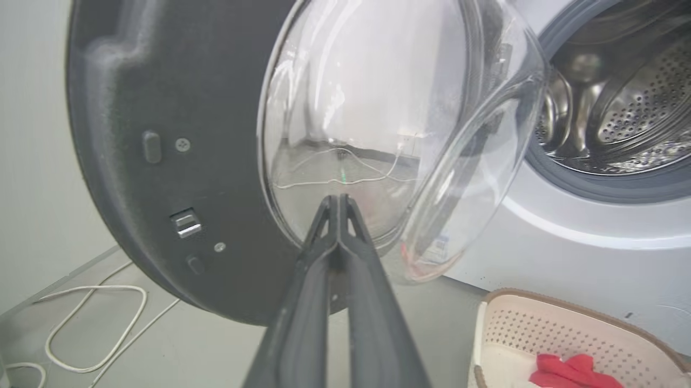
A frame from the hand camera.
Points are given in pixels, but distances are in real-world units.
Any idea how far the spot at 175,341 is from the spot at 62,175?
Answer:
0.594 m
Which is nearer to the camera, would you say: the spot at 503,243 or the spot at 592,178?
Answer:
the spot at 592,178
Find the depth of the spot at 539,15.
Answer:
0.366 m
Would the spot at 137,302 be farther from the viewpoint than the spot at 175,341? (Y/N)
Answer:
Y
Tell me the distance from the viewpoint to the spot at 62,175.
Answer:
0.731 m
